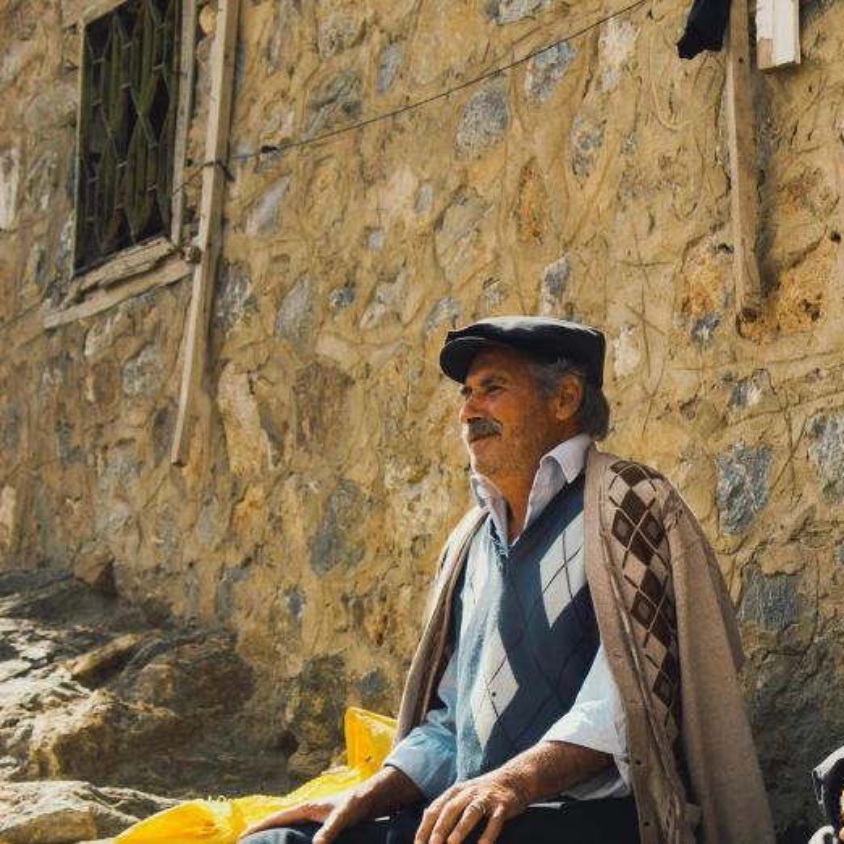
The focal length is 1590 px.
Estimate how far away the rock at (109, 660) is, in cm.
547.7
